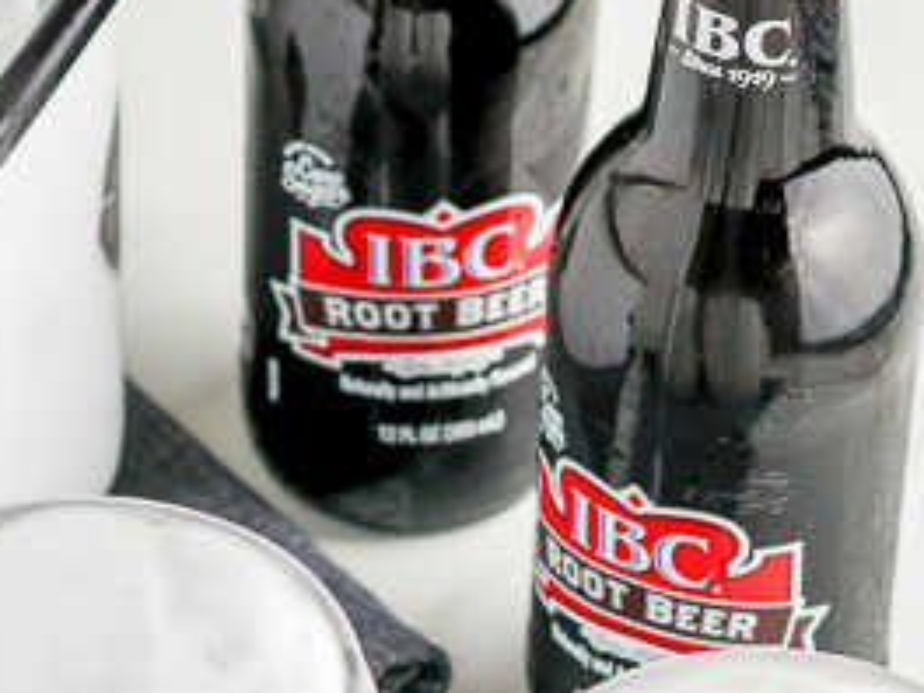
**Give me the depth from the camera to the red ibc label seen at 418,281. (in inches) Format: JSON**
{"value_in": 38}

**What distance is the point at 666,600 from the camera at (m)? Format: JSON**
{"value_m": 0.89}

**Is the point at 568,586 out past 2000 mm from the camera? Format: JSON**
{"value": false}

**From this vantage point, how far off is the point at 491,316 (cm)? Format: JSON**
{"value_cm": 97}

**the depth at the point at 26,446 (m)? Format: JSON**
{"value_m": 0.96}

